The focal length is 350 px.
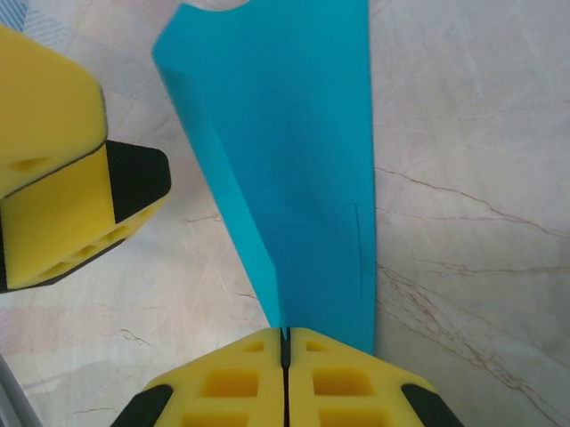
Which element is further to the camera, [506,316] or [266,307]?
[266,307]

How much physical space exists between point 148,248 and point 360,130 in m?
0.130

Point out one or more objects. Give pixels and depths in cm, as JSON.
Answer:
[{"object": "folded strip", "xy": [303, 133], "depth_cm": 12.1}]

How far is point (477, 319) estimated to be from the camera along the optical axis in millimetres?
80

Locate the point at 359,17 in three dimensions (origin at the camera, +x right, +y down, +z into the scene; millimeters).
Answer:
(26, -65, 114)

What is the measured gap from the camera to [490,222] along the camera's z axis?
82 mm

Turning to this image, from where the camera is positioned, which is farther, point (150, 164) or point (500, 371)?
point (150, 164)

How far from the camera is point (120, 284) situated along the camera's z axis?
200 millimetres

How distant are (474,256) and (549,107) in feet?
0.122

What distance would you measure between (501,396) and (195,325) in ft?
0.369

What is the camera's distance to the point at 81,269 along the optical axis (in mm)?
242

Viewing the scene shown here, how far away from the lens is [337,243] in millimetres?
107

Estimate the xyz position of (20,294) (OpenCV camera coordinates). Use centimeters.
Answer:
(-25.2, 7.7, 33.5)

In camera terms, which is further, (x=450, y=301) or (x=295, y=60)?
(x=295, y=60)

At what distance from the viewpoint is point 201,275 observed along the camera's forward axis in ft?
0.495

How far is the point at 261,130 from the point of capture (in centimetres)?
13.5

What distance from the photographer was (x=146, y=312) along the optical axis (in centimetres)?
17.7

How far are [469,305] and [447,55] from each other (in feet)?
0.217
